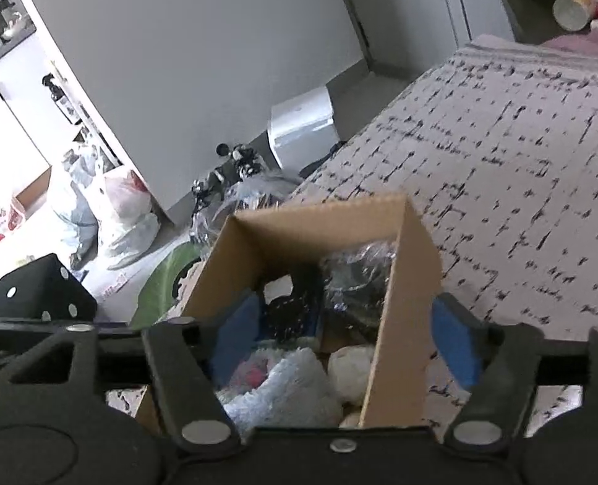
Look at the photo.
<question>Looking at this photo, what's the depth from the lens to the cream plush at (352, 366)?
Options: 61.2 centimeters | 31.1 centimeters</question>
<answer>31.1 centimeters</answer>
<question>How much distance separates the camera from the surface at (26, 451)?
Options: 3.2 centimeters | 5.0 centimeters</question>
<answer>5.0 centimeters</answer>
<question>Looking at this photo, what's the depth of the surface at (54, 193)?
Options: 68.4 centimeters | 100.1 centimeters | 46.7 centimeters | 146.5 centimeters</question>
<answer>146.5 centimeters</answer>
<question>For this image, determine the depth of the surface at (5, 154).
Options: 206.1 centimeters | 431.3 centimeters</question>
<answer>206.1 centimeters</answer>
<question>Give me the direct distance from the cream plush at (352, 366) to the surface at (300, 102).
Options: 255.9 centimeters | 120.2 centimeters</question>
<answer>120.2 centimeters</answer>
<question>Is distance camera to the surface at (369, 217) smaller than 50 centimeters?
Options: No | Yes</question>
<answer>Yes</answer>
